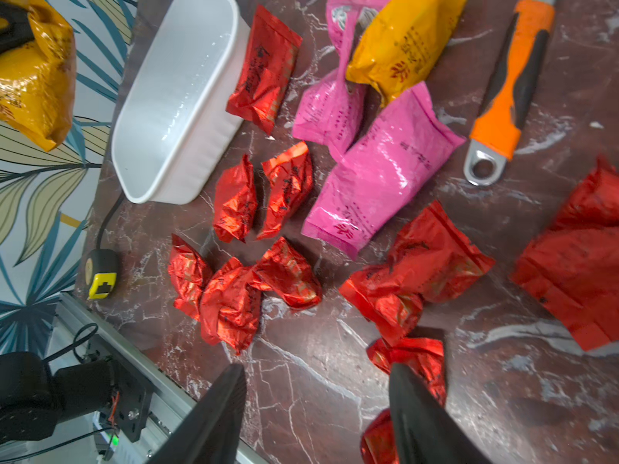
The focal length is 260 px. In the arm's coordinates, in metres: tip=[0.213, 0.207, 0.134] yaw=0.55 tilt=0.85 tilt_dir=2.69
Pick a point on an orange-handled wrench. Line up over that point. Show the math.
Orange-handled wrench: pixel (513, 88)
Where the gripper would land: (385, 341)
Offset right in the image ~ 0.087 m
Offset up in the image ~ 0.151 m
Image right, in the arm's axes = (cos(yaw), sin(yaw)) = (cos(0.55), sin(0.55)) = (0.853, 0.523)
Image up, in the arm's axes = (-sin(yaw), cos(yaw)) = (-0.523, 0.853)
Move = offset right * image right + offset up * image up = 0.087 * (0.853, 0.523) + 0.151 * (-0.523, 0.853) = (-0.005, 0.174) m
Goal = tip + move = (0.213, 0.207) + (-0.005, 0.174) = (0.208, 0.381) m
Distance to move = sqrt((-0.005)**2 + 0.174**2) = 0.174 m
Already lined up (within 0.02 m)? 0.174 >= 0.02, so no
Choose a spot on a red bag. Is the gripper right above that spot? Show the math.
Red bag: pixel (412, 357)
Where the gripper would land: (385, 341)
Offset right in the image ~ 0.012 m
Offset up in the image ~ -0.011 m
Image right, in the arm's axes = (cos(yaw), sin(yaw)) = (cos(0.55), sin(0.55)) = (0.853, 0.523)
Image up, in the arm's axes = (-sin(yaw), cos(yaw)) = (-0.523, 0.853)
Move = offset right * image right + offset up * image up = 0.012 * (0.853, 0.523) + (-0.011) * (-0.523, 0.853) = (0.016, -0.003) m
Goal = tip + move = (0.213, 0.207) + (0.016, -0.003) = (0.229, 0.204) m
Distance to move = sqrt(0.016**2 + (-0.003)**2) = 0.016 m
Lined up (within 0.02 m)? 0.016 < 0.02, so yes
